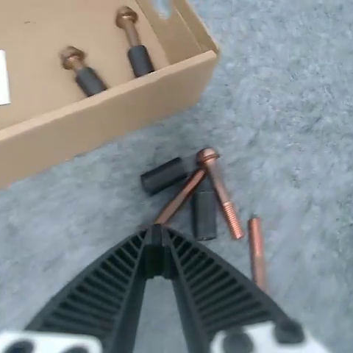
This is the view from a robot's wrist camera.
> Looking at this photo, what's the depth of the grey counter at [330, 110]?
About 31.1 cm
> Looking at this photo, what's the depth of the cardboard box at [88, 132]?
About 23.4 cm
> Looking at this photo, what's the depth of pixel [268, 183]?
About 28.0 cm
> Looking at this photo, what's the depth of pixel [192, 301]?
About 9.1 cm
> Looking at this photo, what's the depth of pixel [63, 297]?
About 9.0 cm
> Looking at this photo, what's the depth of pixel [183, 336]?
About 23.6 cm
